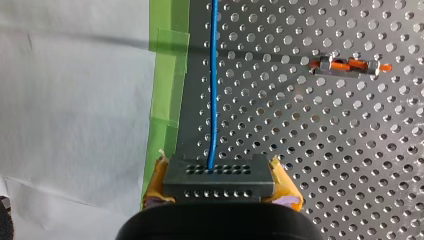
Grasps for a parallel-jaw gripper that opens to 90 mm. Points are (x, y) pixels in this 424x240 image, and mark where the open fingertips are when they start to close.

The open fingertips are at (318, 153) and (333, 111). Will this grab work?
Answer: No

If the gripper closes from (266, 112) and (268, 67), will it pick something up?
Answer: No

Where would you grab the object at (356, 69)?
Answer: [[343, 90], [349, 40]]

